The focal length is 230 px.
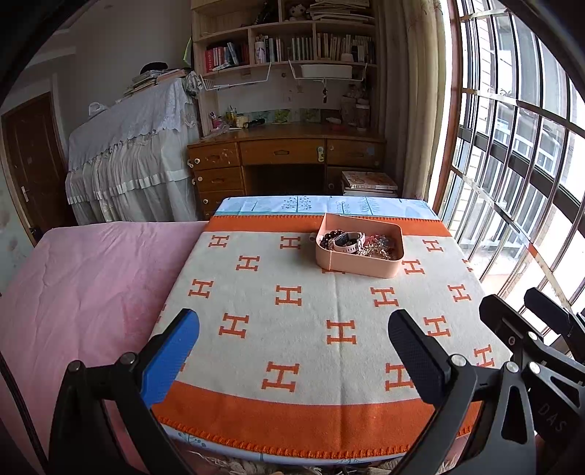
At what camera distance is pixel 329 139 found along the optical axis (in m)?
1.098

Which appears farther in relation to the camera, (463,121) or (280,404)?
(463,121)

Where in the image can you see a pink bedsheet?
(80, 292)

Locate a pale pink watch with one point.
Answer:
[349,242]

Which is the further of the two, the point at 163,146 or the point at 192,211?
the point at 192,211

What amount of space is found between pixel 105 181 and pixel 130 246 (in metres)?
1.022

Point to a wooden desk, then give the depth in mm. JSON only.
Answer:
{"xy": [285, 156], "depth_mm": 1189}

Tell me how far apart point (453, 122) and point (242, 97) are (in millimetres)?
1420

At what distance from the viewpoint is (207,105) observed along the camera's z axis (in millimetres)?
1282

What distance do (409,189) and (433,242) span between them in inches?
17.73

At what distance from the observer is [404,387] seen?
241mm

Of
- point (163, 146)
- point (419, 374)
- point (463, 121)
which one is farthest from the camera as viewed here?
point (163, 146)

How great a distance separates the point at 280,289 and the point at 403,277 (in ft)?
0.792

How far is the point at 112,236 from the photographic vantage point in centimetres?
79.7

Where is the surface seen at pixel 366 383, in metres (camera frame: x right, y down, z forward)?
(0.104, 0.187, 0.256)

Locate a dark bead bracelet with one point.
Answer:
(329, 237)

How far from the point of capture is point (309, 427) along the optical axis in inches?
8.51

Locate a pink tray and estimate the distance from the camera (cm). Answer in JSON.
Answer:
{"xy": [357, 261], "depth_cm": 39.8}

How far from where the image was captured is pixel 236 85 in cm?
113.3

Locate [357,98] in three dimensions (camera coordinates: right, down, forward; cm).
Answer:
(45.5, -102.9, 125.6)

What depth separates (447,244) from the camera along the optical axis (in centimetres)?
46.2

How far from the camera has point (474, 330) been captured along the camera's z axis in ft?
0.928
